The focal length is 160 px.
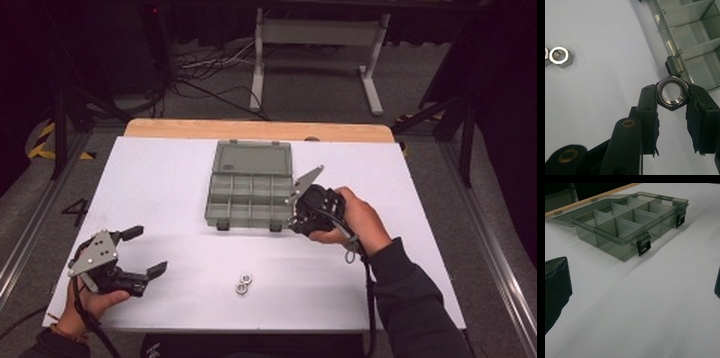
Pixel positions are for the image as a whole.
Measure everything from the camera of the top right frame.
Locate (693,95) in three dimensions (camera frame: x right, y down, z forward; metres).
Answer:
(0.035, 0.004, 0.087)

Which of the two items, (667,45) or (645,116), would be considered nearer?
(645,116)

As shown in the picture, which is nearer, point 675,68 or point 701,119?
point 701,119

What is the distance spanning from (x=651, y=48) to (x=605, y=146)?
6.40 inches

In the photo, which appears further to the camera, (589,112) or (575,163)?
(589,112)

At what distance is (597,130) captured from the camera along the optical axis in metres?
0.19

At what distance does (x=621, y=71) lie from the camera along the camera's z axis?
20.3 cm

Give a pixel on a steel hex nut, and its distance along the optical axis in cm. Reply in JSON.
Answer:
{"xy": [672, 91], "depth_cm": 19.7}

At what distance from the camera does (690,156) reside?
0.603 ft

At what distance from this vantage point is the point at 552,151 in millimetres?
190

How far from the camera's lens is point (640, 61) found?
0.671ft

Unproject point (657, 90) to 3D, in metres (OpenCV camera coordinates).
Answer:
(0.016, 0.002, 0.100)

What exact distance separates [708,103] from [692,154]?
0.452 feet

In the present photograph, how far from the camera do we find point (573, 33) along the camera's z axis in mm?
212

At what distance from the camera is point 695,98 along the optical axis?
8.3 centimetres

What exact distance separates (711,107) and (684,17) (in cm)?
16.3

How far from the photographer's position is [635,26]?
0.21 metres

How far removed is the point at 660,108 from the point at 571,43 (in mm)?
137
